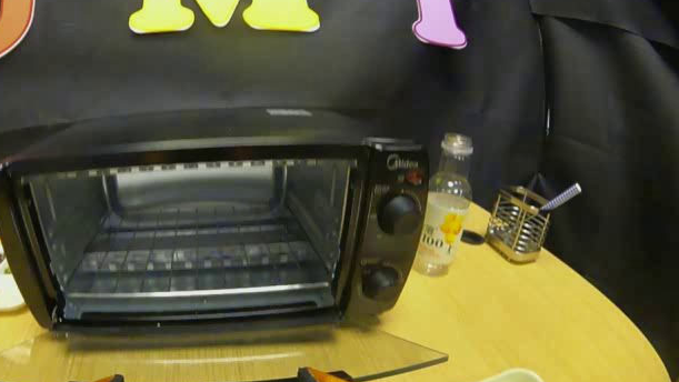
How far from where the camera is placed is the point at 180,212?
399mm

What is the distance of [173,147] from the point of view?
0.199m

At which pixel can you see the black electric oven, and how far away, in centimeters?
(206, 213), 40.9 centimeters

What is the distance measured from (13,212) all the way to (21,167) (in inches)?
1.63

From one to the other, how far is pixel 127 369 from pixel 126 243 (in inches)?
6.24

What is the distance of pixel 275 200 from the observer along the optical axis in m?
0.450

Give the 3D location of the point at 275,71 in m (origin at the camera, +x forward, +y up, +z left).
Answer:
(0.564, 0.229, 0.094)

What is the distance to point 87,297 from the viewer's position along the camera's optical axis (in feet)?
0.749

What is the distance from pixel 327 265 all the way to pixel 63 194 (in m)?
0.241

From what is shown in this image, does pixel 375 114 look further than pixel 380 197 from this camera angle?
Yes

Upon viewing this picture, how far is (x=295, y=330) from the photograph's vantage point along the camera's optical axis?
0.288 meters

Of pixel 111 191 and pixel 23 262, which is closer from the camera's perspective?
pixel 23 262

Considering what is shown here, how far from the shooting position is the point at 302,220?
371 mm

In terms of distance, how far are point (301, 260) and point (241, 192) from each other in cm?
16.6

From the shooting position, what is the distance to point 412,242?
27.7 centimetres

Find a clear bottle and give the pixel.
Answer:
(445, 213)

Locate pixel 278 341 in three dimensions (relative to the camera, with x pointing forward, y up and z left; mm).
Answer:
(271, -143, 45)

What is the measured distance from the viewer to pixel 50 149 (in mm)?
180

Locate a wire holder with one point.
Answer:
[517,222]
